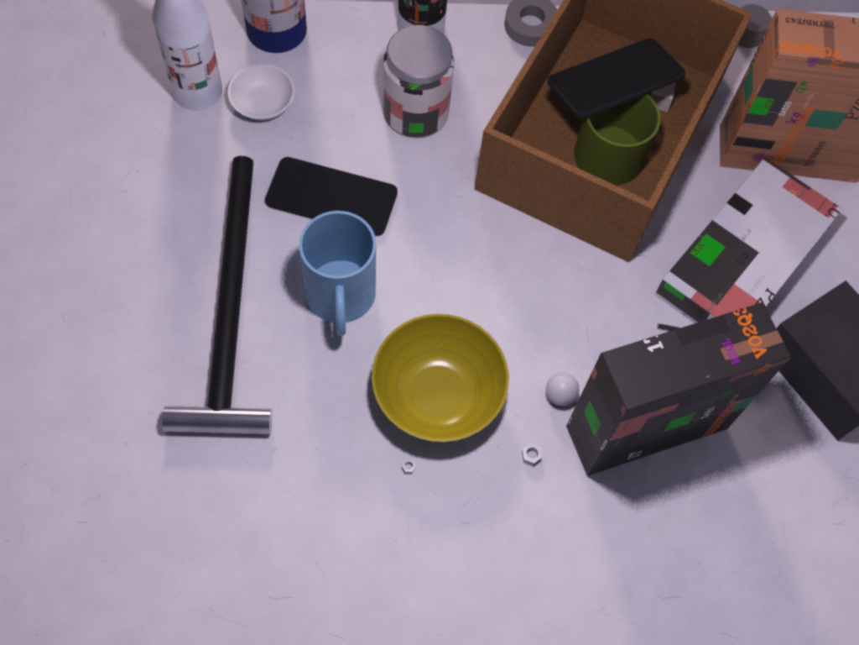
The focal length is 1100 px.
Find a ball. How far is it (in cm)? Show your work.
Location: (562, 389)
Edge pixels: (562, 372), (562, 405)
Size in the image = 405 − 372 = 33 px
Real size ≈ 3.5 cm
Distance = focal length × real size ÷ size in the image = 1100 × 3.5 ÷ 33 = 116.7 cm
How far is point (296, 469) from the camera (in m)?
1.14
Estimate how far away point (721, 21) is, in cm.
129.3
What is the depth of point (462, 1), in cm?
223.6
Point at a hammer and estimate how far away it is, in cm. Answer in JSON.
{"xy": [226, 329], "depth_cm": 117.6}
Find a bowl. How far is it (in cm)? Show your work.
Location: (440, 377)
Edge pixels: (372, 377), (508, 377)
Size in the image = 508 − 372 = 136 px
Real size ≈ 14.3 cm
Distance = focal length × real size ÷ size in the image = 1100 × 14.3 ÷ 136 = 115.7 cm
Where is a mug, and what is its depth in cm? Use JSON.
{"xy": [618, 129], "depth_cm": 133.0}
